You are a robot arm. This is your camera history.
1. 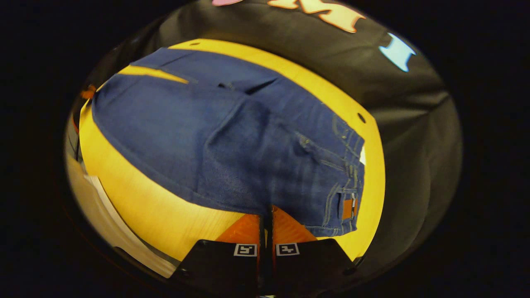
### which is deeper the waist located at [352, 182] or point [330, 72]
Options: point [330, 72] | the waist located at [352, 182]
point [330, 72]

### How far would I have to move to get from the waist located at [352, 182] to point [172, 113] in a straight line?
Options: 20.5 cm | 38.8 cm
38.8 cm

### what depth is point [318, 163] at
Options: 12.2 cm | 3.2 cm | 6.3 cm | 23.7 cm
23.7 cm

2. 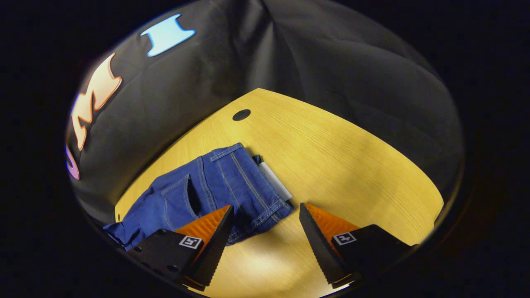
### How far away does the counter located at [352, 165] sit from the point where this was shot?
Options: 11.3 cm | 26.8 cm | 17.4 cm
17.4 cm

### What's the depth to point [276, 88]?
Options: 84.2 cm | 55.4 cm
55.4 cm

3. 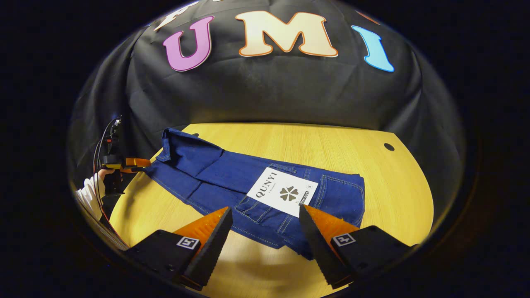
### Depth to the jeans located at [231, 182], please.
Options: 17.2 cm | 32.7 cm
32.7 cm

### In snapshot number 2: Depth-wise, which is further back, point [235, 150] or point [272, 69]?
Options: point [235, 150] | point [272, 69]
point [272, 69]

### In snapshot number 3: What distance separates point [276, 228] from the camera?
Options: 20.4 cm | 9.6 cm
20.4 cm

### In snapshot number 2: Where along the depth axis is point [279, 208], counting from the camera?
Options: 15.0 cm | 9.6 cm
15.0 cm

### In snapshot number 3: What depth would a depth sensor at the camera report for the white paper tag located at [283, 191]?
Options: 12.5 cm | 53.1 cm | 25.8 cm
25.8 cm

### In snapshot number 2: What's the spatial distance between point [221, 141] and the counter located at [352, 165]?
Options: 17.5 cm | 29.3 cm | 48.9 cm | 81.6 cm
29.3 cm

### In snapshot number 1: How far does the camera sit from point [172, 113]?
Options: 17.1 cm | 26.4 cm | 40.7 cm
17.1 cm

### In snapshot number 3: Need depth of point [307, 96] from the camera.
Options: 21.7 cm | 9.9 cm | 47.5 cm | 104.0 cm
47.5 cm

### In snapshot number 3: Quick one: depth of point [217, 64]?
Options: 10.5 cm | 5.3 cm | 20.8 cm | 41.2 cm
41.2 cm

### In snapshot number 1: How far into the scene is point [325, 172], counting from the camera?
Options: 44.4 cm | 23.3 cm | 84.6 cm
23.3 cm

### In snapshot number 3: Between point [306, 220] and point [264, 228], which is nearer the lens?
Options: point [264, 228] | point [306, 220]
point [306, 220]

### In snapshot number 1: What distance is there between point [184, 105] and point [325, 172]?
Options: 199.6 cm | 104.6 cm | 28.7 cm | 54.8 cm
28.7 cm

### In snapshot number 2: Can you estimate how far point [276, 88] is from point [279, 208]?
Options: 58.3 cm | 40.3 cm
58.3 cm

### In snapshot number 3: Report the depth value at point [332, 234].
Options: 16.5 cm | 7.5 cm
7.5 cm

